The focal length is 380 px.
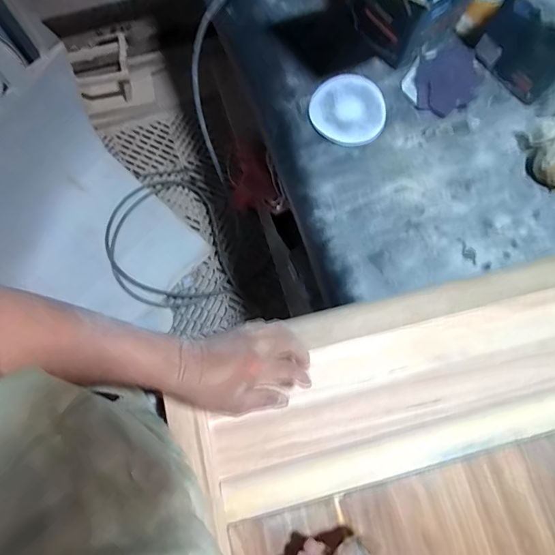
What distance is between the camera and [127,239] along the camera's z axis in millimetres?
1235

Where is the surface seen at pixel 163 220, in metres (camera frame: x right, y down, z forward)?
(-0.375, -0.188, 1.270)

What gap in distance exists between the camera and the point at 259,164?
1099 mm

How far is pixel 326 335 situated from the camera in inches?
18.18

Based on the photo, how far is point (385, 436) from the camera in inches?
17.22

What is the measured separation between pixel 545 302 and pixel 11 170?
1.267 meters

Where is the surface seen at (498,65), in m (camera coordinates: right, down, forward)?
(0.346, -0.331, 0.602)

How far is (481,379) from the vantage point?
1.501 ft

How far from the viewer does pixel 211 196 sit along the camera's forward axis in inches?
50.74

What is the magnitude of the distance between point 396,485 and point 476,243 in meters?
0.335

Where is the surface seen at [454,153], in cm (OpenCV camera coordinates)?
(26.5, -18.5, 57.5)

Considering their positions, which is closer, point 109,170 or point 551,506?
point 551,506

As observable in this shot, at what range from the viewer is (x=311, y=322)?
46.7 cm

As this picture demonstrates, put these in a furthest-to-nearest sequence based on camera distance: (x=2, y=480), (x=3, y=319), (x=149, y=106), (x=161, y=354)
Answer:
(x=149, y=106) > (x=161, y=354) > (x=3, y=319) > (x=2, y=480)

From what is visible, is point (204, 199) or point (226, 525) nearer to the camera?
point (226, 525)

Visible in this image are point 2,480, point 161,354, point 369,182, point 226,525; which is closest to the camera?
point 2,480

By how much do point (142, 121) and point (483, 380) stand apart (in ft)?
4.442

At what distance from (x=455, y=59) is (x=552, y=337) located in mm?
449

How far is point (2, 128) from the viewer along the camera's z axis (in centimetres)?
100.0

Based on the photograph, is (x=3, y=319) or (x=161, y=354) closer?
(x=3, y=319)

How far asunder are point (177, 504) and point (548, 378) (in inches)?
17.48

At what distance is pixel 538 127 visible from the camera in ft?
1.805

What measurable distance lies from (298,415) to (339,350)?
0.293 feet
